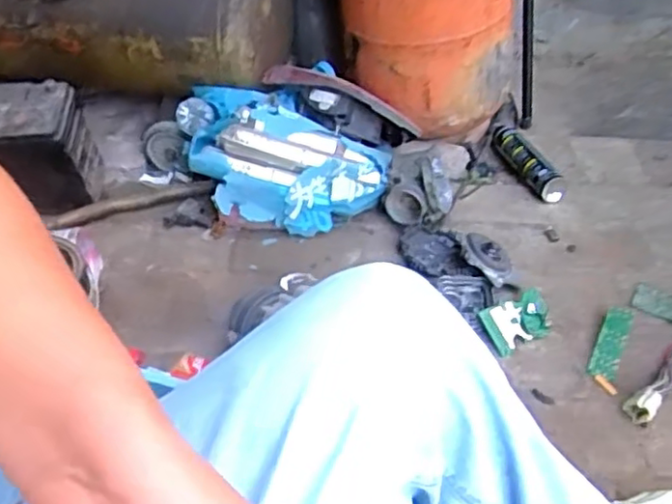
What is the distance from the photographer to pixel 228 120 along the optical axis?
1.142 m

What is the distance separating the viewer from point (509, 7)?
113.8cm

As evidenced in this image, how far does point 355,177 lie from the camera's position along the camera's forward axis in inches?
42.81

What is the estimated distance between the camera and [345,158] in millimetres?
1095

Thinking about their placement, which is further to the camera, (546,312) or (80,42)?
(80,42)

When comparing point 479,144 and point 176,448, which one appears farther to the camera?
point 479,144

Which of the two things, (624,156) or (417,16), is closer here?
(417,16)

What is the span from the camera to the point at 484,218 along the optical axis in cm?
112.7

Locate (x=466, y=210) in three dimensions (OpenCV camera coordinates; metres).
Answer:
(0.230, -0.072, 1.151)

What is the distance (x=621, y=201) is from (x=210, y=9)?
779 mm

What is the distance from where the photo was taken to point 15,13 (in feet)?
3.756

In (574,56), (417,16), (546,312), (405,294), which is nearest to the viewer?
(405,294)

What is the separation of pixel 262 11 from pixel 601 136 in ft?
2.290

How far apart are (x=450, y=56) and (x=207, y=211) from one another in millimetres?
494

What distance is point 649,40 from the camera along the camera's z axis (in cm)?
144.3

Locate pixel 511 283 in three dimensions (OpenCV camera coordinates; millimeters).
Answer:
(262, 47, 979)

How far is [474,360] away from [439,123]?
2.835ft

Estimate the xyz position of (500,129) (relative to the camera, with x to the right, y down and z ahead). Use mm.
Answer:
(321, -238, 1276)

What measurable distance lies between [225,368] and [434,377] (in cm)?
12.1

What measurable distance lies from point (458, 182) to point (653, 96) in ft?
1.667

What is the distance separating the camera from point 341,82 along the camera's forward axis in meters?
1.105

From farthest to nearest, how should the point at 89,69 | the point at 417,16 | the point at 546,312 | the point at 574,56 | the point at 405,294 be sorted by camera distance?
the point at 574,56 > the point at 89,69 > the point at 417,16 > the point at 546,312 > the point at 405,294

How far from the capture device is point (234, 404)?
35.9cm
